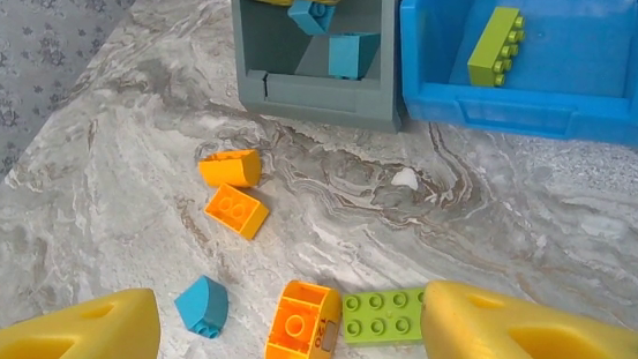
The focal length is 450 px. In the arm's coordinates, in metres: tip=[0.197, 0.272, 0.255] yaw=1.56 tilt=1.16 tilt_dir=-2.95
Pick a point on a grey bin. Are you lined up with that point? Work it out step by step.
Grey bin: at (317, 95)
Where the gripper would land if lowered vertically: below the image
Error right in the image ≈ -0.050 m
Error up in the image ≈ 0.229 m
Image right, in the arm's axes = (cos(yaw), sin(yaw)) = (cos(1.56), sin(1.56)) = (0.011, 1.000)
Image up, in the arm's axes = (-sin(yaw), cos(yaw)) = (-1.000, 0.011)
Move = error right * image right + error up * image up = -0.050 * (0.011, 1.000) + 0.229 * (-1.000, 0.011) = (-0.230, -0.047) m
New position = tip + move = (0.197, 0.272) + (-0.230, -0.047) = (-0.033, 0.225) m
Distance to move = sqrt((-0.230)^2 + (-0.047)^2) = 0.235 m
Lined up (within 0.02 m)? 0.235 >= 0.02, so no
